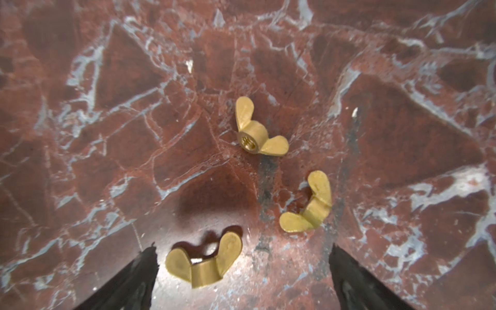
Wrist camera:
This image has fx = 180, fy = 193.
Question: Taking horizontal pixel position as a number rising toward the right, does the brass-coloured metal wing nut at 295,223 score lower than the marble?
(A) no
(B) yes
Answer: A

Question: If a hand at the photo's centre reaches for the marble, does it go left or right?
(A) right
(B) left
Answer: B

